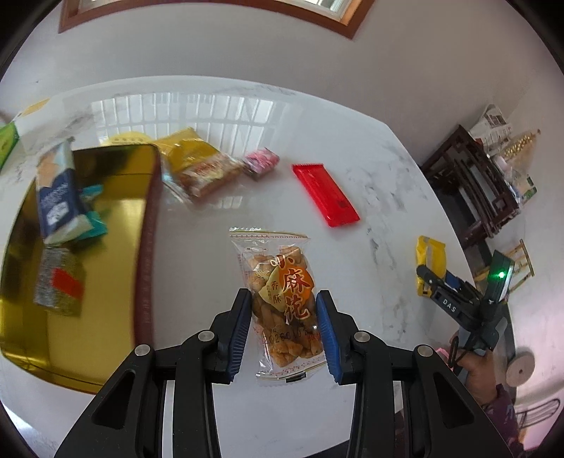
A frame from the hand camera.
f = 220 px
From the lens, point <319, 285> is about 9 in away.
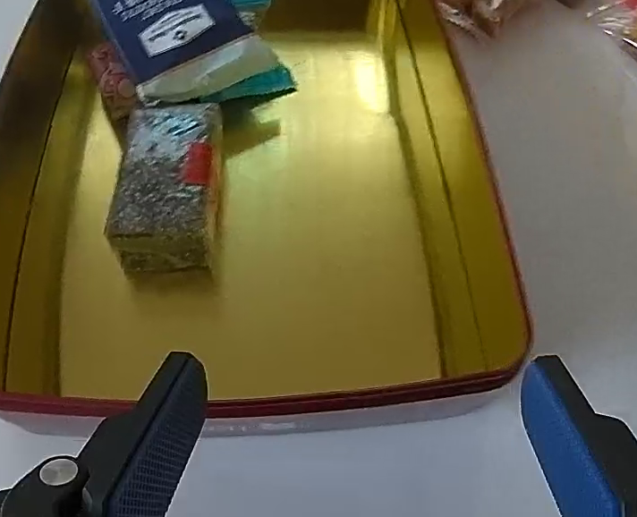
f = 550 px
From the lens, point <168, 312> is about 8 in away.
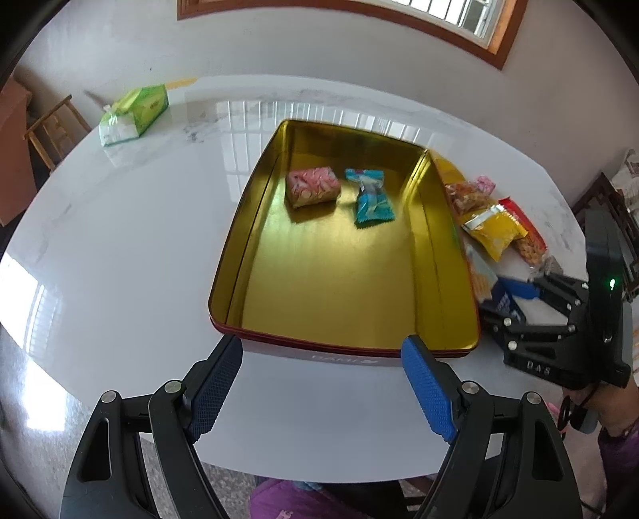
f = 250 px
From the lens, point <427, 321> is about 7 in away.
